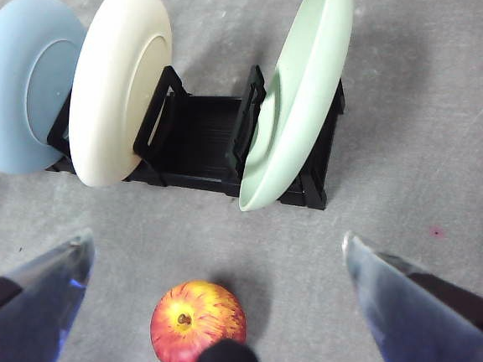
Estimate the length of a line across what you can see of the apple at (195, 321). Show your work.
Actual size ≈ 7.2 cm
Opposite edges: (152, 346), (235, 298)
Apparent size = sqrt((235 - 152)^2 + (346 - 298)^2) = 96 px
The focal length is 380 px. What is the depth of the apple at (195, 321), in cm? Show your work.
Distance = focal length * actual size / apparent size = 380 * 7.2 / 96 = 28.5 cm
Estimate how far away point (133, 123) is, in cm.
34.8
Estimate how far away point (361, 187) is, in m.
0.346
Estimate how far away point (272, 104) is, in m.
0.391
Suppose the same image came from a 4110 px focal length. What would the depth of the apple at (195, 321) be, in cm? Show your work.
Distance = focal length * actual size / apparent size = 4110 * 7.2 / 96 = 308.2 cm
